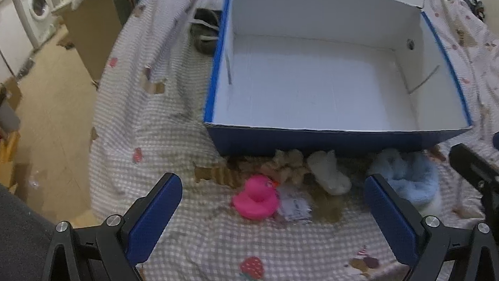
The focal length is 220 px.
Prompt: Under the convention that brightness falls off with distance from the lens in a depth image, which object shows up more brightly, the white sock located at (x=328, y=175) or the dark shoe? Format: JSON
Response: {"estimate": "the white sock"}

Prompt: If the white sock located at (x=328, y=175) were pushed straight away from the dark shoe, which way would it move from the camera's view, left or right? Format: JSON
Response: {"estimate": "right"}

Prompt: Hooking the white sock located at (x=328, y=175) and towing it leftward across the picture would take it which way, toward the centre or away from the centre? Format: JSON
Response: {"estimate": "toward the centre"}

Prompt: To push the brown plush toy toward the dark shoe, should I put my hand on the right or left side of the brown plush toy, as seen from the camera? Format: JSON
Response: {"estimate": "right"}

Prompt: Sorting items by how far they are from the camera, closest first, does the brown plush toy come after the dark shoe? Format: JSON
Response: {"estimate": "no"}

